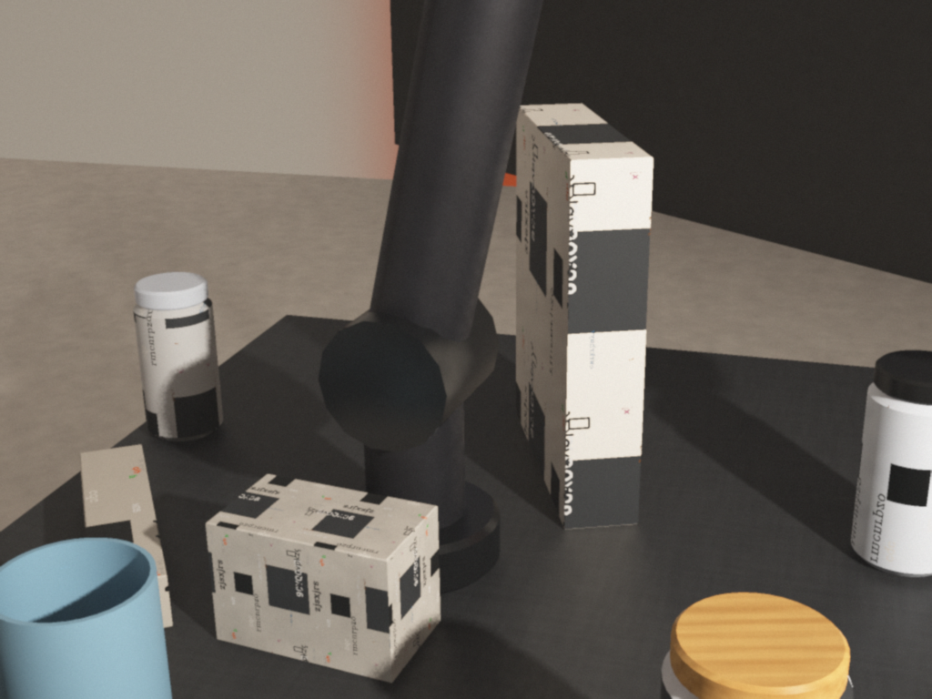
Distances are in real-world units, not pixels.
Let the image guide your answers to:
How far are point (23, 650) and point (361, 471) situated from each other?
37.8cm

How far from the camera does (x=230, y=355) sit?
335.5 centimetres

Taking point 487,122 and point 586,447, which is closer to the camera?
point 487,122

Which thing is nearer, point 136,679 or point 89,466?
point 136,679

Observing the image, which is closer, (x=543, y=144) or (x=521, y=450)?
(x=543, y=144)

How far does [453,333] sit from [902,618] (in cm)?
32.2

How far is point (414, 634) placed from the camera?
2.321ft

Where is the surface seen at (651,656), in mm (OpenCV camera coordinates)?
(107, 178, 707)

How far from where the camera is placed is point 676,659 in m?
0.48

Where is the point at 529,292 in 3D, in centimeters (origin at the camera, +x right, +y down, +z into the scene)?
(4.8, -4.4, 93.5)

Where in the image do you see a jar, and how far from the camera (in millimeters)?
[177,356], 959 millimeters

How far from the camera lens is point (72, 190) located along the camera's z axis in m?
5.23

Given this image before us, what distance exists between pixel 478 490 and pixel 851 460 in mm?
311

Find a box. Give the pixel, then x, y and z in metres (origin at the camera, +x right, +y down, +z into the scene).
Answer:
(582, 308), at (0.075, -0.026, 0.790)

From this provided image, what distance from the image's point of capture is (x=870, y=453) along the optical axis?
77.3 centimetres

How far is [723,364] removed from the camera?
113.3cm

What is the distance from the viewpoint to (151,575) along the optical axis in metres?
0.62

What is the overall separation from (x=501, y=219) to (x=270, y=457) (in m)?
3.77

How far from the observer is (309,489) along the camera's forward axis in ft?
2.42
